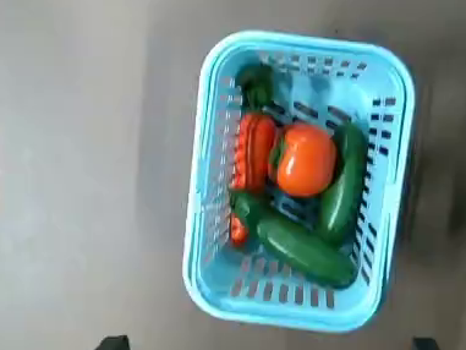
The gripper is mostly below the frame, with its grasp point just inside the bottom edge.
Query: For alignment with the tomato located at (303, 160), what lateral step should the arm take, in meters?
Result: Right: 0.011 meters.
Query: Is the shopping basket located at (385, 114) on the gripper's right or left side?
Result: Right.
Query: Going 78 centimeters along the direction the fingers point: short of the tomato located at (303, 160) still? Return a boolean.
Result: False
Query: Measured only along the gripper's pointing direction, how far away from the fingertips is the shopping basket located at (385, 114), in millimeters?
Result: 350 millimeters.
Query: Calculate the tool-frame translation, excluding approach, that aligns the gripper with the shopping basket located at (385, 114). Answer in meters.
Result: Right: 0.097 meters; up: 0.079 meters.
